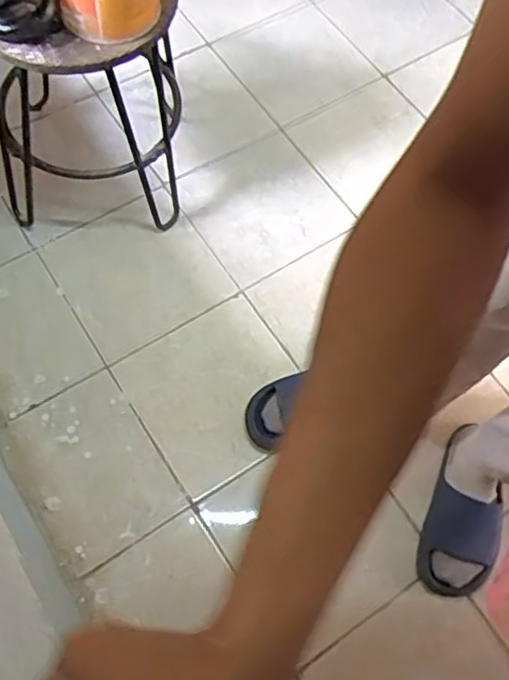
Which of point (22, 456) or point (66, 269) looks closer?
point (22, 456)

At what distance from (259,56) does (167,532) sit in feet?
3.698

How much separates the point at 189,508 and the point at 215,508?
0.045m

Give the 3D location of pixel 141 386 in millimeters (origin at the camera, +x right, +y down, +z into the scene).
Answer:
(-210, 86, 1217)

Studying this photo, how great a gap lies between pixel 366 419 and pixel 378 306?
2.17 inches

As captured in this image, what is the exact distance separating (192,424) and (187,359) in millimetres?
124

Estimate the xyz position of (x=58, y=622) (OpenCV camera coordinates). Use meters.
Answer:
(-0.303, 0.435, 1.020)

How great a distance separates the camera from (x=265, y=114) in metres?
1.516

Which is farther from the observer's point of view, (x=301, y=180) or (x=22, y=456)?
(x=301, y=180)

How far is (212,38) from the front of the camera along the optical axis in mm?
1620

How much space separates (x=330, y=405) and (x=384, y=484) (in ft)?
0.160

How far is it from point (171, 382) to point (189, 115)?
0.628m

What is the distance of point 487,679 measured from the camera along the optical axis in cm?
109.9

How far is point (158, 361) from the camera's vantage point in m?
1.239

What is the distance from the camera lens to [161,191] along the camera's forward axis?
1.377 metres

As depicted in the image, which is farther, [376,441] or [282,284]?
[282,284]

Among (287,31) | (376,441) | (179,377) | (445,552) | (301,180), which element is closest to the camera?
(376,441)

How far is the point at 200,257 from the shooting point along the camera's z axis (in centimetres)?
132.6

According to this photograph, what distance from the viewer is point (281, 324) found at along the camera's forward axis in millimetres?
1251

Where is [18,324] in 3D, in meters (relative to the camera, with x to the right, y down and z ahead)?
(-0.460, -0.030, 1.271)

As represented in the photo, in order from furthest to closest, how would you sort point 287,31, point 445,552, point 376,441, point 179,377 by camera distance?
point 287,31 → point 179,377 → point 445,552 → point 376,441

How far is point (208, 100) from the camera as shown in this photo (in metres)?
1.493

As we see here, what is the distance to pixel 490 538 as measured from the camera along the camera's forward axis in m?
1.089
